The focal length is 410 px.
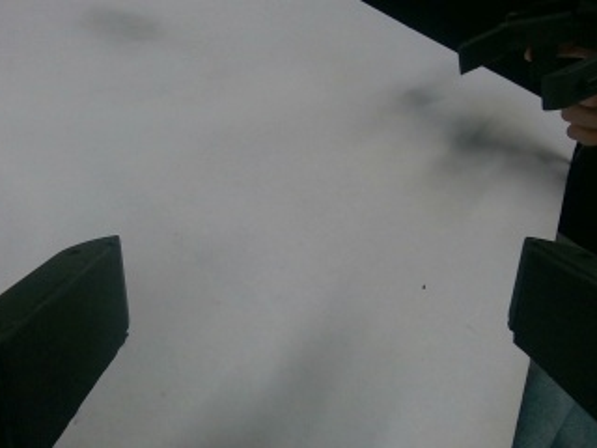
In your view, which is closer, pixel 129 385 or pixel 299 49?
pixel 129 385

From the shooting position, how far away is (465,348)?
0.20m

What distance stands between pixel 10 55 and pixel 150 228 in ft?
0.51

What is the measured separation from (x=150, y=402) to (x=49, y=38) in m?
0.25

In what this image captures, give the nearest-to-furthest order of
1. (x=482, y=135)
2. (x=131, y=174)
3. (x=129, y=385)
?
1. (x=129, y=385)
2. (x=131, y=174)
3. (x=482, y=135)

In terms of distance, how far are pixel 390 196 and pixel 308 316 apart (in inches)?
4.61

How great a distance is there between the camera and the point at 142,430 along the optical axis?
5.07 inches

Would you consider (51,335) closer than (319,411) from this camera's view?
Yes

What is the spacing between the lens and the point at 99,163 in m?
0.20

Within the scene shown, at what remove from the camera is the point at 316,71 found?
357 millimetres

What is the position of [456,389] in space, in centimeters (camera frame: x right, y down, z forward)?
(6.9, 7.3, 18.1)

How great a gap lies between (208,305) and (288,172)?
0.352 feet

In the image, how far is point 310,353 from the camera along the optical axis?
0.17 metres

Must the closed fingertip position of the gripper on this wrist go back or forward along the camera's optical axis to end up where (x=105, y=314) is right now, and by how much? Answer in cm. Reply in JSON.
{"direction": "back", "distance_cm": 3.5}

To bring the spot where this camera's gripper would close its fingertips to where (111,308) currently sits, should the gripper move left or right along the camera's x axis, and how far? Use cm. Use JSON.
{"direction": "left", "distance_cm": 4.2}

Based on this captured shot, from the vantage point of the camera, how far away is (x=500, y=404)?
0.603 ft

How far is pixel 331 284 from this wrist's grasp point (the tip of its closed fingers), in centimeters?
8.8

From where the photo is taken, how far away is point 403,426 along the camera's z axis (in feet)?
0.53

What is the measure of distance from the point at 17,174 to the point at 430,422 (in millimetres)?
210

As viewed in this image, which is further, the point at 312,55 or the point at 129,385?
the point at 312,55

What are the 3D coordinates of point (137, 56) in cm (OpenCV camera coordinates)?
(-11.3, -11.7, 27.8)

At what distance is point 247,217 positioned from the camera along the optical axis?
21.0 cm

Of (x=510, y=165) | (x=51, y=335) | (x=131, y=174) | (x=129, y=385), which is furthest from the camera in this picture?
(x=510, y=165)

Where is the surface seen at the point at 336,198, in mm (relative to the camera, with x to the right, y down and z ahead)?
(23, -15, 245)

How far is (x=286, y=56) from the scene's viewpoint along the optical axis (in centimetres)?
35.9

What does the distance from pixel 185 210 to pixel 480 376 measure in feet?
0.53

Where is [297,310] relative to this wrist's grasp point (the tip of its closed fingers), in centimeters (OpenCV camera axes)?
(-0.5, 3.1, 6.8)
